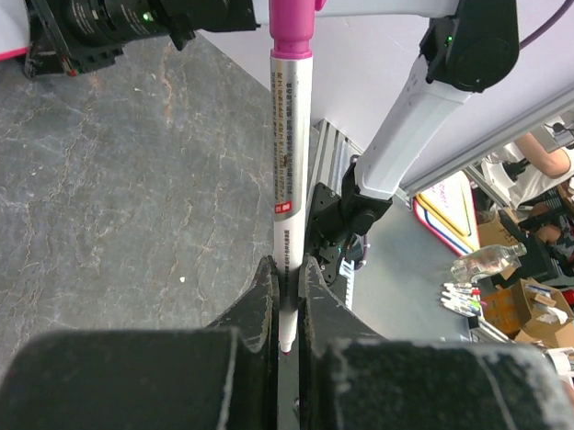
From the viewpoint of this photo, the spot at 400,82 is 75 centimeters away.
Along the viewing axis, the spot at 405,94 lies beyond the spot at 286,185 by 31 centimeters.
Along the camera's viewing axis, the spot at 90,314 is 36 centimeters out.
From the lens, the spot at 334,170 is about 76 centimeters away.
